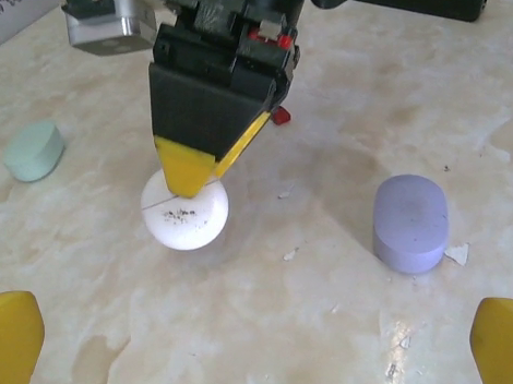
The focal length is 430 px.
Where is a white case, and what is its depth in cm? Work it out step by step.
Pixel: (185, 211)
Endpoints: (140, 205), (226, 219)
Size in pixels = √((226 - 140)² + (219 - 205)²) = 87 px
Physical size ≈ 4.9 cm
Depth = focal length × physical size / size in pixels = 430 × 4.9 / 87 = 24.2 cm
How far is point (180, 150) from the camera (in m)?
0.208
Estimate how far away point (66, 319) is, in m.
0.261
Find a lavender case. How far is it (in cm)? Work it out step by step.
Pixel: (413, 222)
Endpoints: (409, 273), (412, 175)
Size in pixels = √((412 - 409)² + (273 - 175)²) = 98 px
Physical size ≈ 5.8 cm
Depth = focal length × physical size / size in pixels = 430 × 5.8 / 98 = 25.4 cm
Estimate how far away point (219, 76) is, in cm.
20.5
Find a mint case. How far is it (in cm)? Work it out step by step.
Pixel: (34, 151)
Endpoints: (11, 172), (59, 131)
Size in pixels = √((59 - 11)² + (172 - 131)²) = 63 px
Physical size ≈ 5.2 cm
Depth = focal length × physical size / size in pixels = 430 × 5.2 / 63 = 35.5 cm
